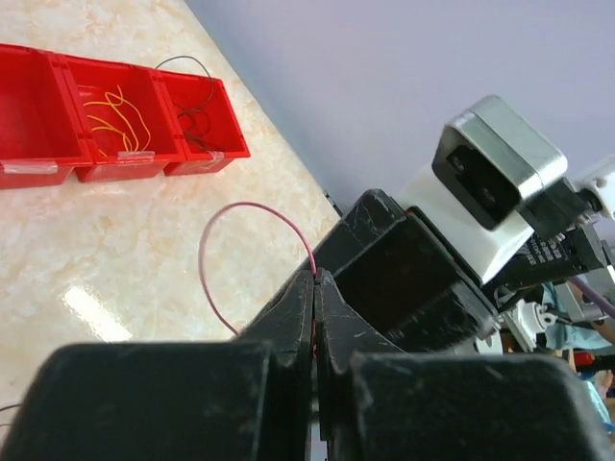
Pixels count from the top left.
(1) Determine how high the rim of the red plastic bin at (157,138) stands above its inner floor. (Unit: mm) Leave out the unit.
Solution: 78
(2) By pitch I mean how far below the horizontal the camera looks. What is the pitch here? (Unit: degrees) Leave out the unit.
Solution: 40
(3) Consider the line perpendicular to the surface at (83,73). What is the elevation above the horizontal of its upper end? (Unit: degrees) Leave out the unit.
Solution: 7
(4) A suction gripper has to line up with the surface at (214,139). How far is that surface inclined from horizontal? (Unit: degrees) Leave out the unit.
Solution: 80
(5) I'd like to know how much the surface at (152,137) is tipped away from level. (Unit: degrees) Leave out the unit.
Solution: 86
